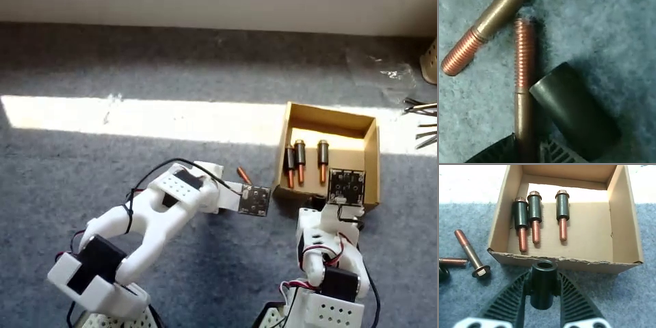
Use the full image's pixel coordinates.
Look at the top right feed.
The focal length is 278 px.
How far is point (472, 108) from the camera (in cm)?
13.7
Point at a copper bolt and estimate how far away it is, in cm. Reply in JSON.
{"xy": [525, 80], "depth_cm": 11.4}
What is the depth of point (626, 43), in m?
0.100
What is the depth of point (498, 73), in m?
0.126
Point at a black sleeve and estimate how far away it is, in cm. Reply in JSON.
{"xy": [575, 111], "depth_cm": 10.1}
